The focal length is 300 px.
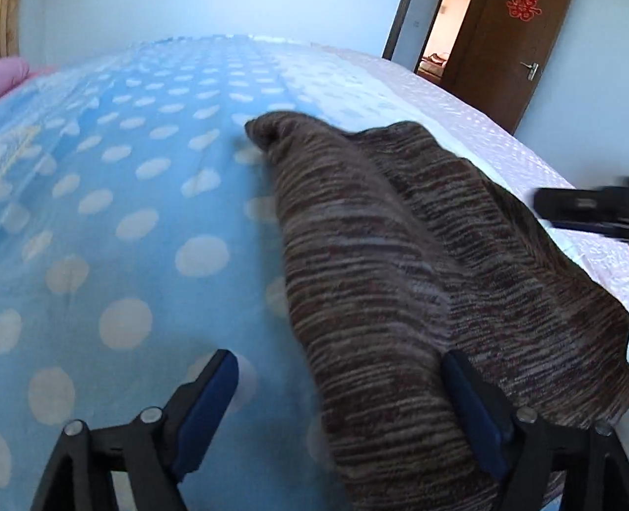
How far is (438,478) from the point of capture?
7.1 cm

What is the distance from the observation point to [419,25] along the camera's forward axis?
294.0 centimetres

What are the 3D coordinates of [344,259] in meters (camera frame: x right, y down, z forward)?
(0.012, 0.002, 0.125)

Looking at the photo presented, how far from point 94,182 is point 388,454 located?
0.26m

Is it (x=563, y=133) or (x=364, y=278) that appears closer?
(x=364, y=278)

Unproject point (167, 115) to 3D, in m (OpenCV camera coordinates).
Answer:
(-0.174, -0.165, 0.297)

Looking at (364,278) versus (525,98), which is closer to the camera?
(364,278)

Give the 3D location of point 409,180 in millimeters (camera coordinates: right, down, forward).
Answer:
(67, -54, 204)

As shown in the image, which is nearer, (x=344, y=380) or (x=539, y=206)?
(x=344, y=380)

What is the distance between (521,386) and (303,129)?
0.21 meters

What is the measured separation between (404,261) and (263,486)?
4.40 inches

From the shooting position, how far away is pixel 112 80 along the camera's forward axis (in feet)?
1.28

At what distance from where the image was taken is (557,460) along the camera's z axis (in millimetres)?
46

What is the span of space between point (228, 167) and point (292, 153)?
0.06m

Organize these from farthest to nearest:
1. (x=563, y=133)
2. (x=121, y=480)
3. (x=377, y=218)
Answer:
(x=563, y=133) > (x=377, y=218) > (x=121, y=480)

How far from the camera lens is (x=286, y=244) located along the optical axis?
145 mm

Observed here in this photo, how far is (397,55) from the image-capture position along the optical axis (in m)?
3.24

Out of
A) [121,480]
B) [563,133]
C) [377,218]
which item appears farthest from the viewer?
[563,133]

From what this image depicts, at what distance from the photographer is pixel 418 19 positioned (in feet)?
9.39

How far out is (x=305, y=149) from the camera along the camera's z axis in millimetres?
185

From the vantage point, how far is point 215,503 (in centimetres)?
7.8

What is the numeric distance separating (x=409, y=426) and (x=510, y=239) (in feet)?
0.49

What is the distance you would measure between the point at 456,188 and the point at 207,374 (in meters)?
0.19
